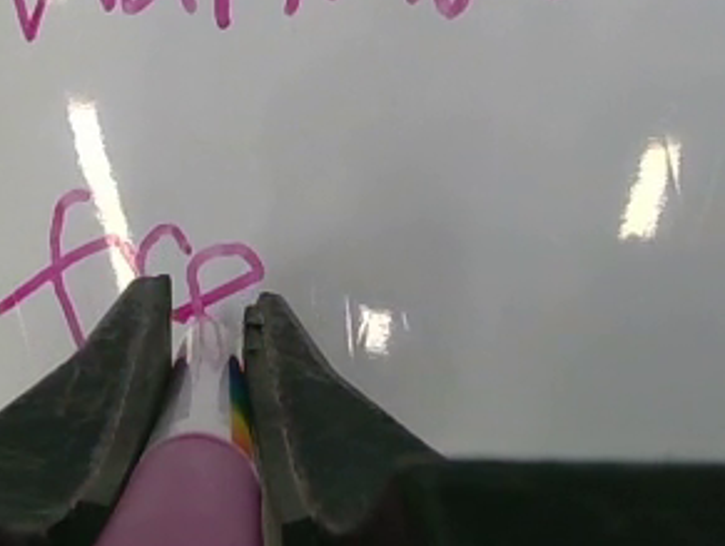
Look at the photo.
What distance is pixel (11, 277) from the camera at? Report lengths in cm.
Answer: 21.0 centimetres.
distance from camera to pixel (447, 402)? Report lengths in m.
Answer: 0.200 metres.
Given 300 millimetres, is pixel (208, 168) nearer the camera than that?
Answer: Yes.
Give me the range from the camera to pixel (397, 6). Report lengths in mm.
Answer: 181 millimetres.
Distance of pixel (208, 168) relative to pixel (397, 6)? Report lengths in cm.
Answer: 4.9 centimetres.
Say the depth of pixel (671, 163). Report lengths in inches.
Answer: 7.1 inches.
